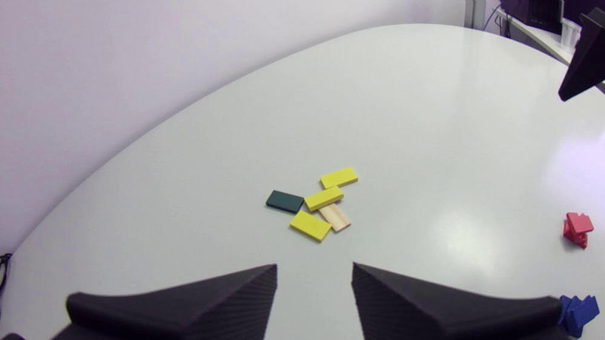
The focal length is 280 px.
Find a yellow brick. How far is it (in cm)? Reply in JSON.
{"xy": [304, 222], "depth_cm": 29.7}
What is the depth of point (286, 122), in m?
0.430
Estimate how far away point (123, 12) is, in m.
0.340
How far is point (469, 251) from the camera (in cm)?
24.7
